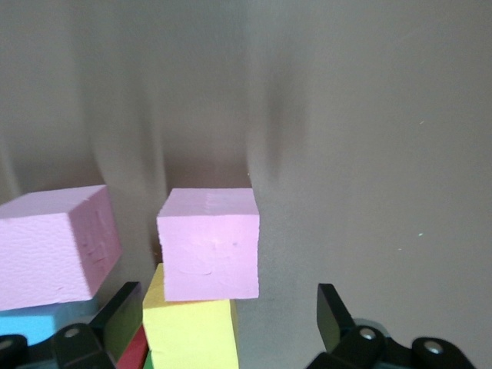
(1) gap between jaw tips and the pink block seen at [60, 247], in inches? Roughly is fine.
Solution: About 4 in.
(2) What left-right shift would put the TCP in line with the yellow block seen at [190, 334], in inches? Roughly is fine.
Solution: 1 in left.
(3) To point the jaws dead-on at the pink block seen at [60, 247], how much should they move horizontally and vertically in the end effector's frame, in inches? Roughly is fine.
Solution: 4 in left and 1 in up.
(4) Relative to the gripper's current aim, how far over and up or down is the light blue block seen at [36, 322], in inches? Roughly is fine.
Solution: 5 in left and 1 in down.
